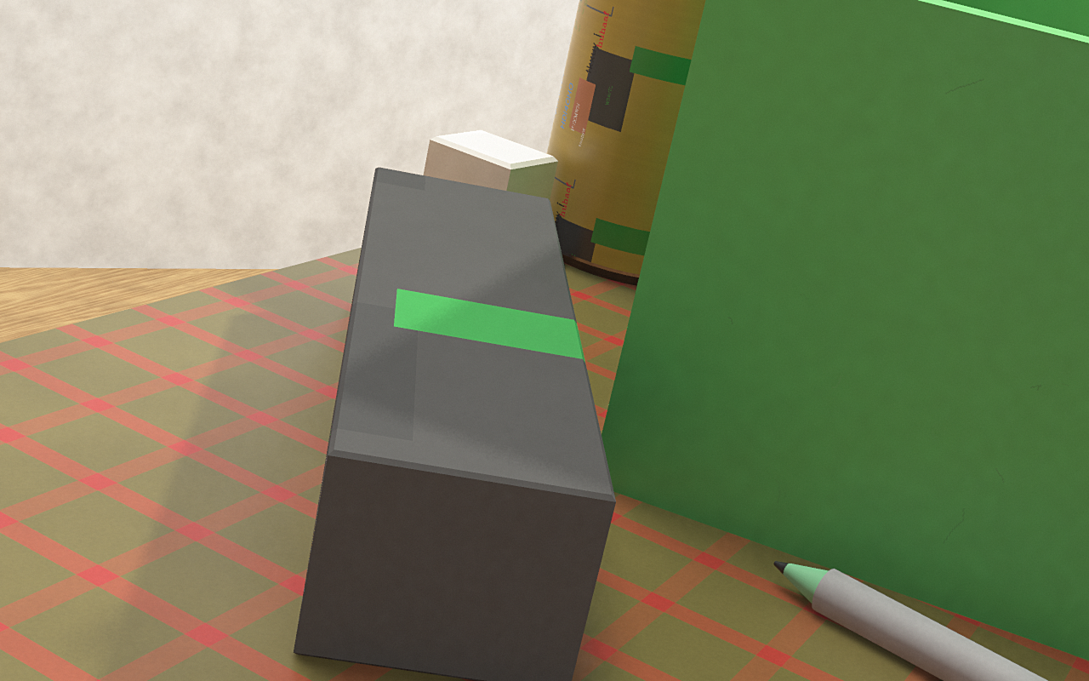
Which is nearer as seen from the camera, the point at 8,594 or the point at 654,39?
the point at 8,594

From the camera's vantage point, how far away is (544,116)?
10.568ft

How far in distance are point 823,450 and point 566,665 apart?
0.297 feet

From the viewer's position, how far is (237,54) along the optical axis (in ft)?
9.273

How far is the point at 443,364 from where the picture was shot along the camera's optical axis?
11.80 inches

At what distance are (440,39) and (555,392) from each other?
2.797 meters

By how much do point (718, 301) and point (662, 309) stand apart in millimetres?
13

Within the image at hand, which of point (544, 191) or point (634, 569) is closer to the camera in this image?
point (634, 569)

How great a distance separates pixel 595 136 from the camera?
48.9 centimetres

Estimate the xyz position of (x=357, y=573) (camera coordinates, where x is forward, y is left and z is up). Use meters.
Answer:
(0.263, 0.031, -0.039)

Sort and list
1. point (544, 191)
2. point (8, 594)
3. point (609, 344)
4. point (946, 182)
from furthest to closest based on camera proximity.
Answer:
point (544, 191) > point (609, 344) > point (946, 182) > point (8, 594)

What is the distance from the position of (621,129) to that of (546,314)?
15.8cm

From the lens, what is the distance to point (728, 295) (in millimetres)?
334

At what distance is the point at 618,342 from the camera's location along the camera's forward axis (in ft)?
1.473

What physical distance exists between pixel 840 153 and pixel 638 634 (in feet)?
0.340

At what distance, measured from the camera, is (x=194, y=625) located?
27.1cm

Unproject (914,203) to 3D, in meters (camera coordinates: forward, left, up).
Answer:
(0.316, -0.074, 0.027)

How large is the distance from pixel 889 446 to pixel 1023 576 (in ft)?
0.125

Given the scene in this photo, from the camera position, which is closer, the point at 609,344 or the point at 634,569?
the point at 634,569

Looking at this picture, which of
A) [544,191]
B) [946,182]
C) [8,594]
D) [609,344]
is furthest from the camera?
[544,191]

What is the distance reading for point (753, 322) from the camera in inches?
13.14

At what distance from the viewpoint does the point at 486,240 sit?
1.246ft

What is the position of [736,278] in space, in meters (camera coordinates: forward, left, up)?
(0.333, -0.040, 0.013)
